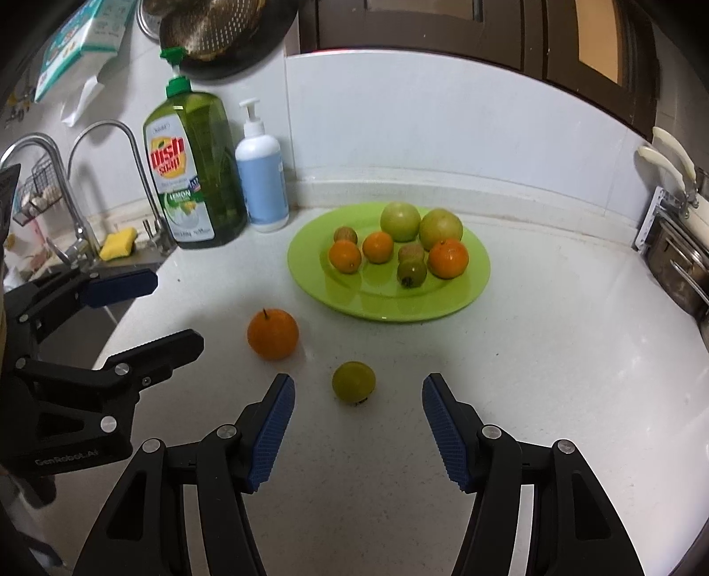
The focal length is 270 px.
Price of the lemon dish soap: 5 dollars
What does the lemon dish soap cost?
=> 5 dollars
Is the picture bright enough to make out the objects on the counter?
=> Yes, it's well lit
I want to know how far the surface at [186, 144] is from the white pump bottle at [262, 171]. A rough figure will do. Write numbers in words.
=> Eleven centimetres.
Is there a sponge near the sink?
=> Yes, a yellow one
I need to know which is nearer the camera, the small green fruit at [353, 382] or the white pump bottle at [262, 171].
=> The small green fruit.
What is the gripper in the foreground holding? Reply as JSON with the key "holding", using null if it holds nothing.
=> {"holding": null}
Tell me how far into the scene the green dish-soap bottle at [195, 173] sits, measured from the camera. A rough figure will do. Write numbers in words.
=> Twenty-six centimetres.
